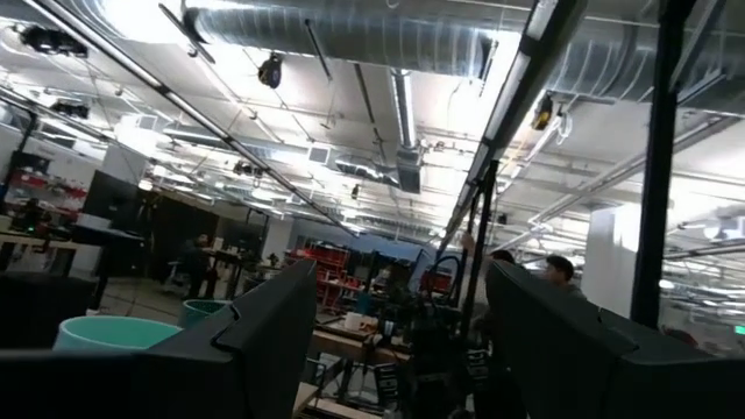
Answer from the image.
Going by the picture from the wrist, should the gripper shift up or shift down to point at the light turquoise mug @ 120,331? down
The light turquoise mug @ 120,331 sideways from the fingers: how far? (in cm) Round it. left by 21
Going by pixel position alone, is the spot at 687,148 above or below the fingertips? above
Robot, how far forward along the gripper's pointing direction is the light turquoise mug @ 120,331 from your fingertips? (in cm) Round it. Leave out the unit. 14
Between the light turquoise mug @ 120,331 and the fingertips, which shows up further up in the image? the fingertips
